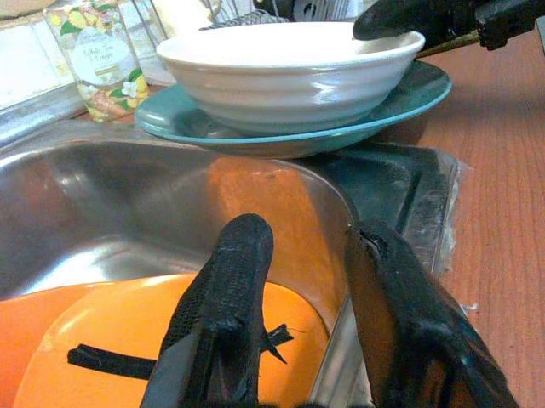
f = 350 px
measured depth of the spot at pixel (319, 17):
52.9 cm
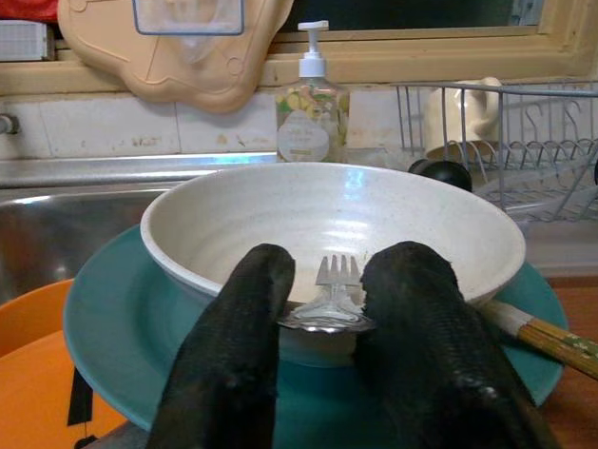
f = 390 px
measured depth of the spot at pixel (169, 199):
18.7 cm
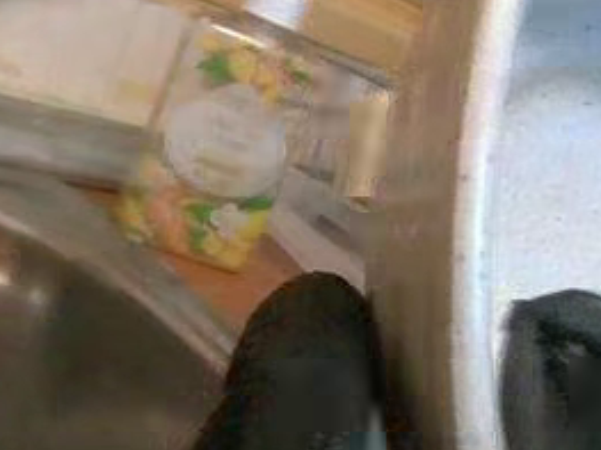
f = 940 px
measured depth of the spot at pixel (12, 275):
42.0 cm
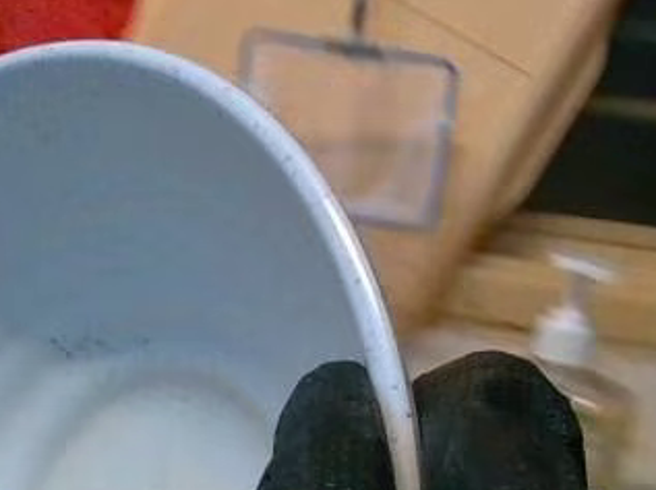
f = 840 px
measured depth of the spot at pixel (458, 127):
51.4 cm
